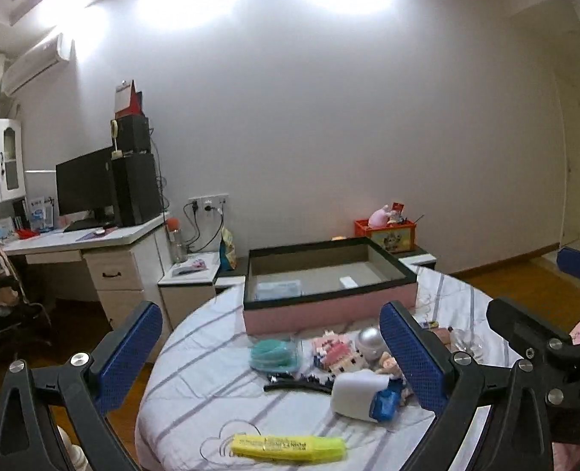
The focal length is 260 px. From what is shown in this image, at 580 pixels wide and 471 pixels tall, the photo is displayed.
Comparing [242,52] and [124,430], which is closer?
[124,430]

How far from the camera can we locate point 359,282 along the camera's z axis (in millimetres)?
502

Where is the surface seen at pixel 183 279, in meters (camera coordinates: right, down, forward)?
(-0.529, 0.223, 1.232)

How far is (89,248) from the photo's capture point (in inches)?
38.19

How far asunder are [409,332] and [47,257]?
62.29 inches

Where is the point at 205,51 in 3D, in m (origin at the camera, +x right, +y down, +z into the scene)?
(-0.487, -1.100, 1.233)

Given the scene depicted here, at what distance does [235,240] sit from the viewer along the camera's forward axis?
1.560 meters

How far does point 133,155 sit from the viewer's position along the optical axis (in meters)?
1.103

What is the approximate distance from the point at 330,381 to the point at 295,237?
1.325 m

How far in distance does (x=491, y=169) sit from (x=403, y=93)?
3.147 feet

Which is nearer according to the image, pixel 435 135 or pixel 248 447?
pixel 248 447

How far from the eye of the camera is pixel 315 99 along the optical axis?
1.369m

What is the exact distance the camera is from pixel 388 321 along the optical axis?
3.91 inches

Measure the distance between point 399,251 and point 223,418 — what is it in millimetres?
1383

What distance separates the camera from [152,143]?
1.362 meters

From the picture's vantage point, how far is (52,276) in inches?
62.63

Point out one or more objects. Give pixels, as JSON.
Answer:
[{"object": "clear cup", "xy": [272, 355]}]
